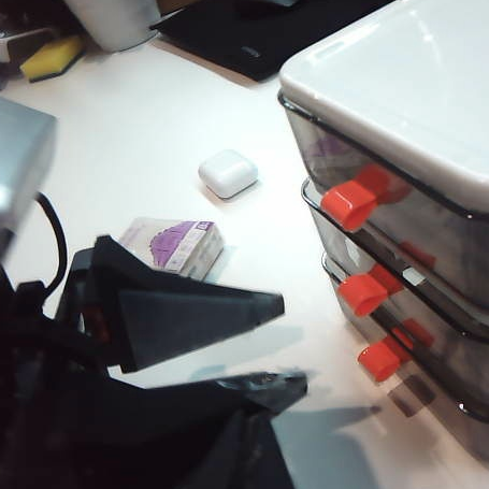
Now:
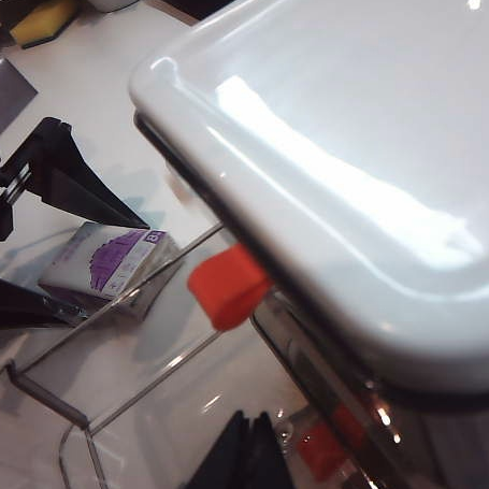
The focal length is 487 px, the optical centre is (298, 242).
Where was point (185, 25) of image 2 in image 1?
[193, 64]
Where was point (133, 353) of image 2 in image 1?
hidden
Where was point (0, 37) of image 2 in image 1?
[6, 72]
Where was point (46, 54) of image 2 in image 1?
[57, 87]
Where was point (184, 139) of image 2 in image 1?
[326, 103]
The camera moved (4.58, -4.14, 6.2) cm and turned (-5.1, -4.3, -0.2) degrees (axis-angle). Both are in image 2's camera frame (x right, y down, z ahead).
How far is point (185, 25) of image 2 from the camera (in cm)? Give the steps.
In image 1: (193, 64)
Lens distortion: small
Corrected for the turn = (193, 64) rotated by (5.1, 4.3, 0.2) degrees = (228, 16)
Shift in x = 228 - 185 = 43 px
Pixels from centre = 228 - 298 = -70 px
Depth = (focal length * move right - pixels from centre * move ahead) / shift = (487 * 4.58 - (-70) * 6.2) / 43 = (2230.46 - (-434)) / 43 = 2664.46 / 43 = 62.0 cm
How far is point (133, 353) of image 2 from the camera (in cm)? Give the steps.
In image 1: hidden, so can't triangulate
Depth by eye ≈ 28.1 cm
